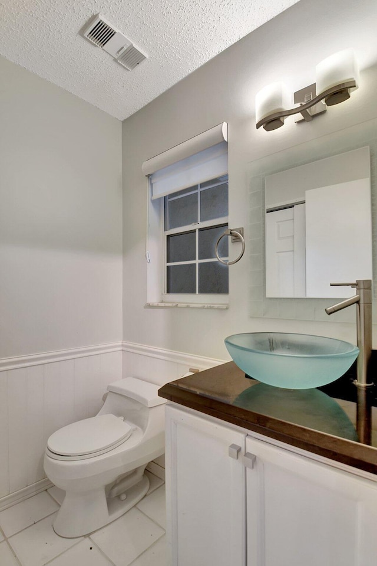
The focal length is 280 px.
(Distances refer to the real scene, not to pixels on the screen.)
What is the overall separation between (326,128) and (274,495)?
1.30 m

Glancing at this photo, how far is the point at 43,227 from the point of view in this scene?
1.76 m

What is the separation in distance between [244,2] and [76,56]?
36.2 inches

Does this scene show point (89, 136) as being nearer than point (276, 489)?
No

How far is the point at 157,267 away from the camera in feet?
6.75

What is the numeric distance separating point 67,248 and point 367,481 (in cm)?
186

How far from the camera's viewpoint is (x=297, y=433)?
65cm

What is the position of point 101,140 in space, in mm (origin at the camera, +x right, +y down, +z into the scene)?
(-634, -1036, 2076)

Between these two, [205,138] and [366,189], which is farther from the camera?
[205,138]

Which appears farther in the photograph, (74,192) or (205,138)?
(74,192)

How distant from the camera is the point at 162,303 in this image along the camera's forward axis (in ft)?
6.50

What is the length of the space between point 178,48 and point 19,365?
6.39 ft

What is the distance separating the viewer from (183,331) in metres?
1.73

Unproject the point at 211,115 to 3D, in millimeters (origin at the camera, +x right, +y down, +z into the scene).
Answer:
(130, -934, 1594)

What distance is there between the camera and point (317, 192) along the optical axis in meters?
1.18

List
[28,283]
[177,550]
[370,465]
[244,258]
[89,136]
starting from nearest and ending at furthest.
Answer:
[370,465] → [177,550] → [244,258] → [28,283] → [89,136]

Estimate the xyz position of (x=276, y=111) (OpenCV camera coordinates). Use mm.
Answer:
(371, -722, 1198)

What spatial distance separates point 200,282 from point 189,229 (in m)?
0.37

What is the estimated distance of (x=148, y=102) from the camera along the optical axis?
197cm

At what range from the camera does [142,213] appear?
2.04 meters

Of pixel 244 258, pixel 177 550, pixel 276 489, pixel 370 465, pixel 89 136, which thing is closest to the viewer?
pixel 370 465

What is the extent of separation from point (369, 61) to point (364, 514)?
4.64ft

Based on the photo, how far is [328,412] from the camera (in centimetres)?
74
